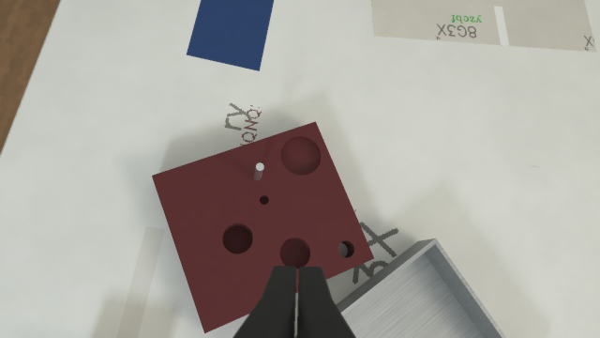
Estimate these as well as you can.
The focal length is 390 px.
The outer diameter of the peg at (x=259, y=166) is 5 mm.
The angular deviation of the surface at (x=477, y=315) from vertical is 0°.
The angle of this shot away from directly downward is 18°.
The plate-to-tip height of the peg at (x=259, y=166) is 26 mm.
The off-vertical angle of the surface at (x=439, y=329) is 90°.
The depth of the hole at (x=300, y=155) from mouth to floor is 5 mm.
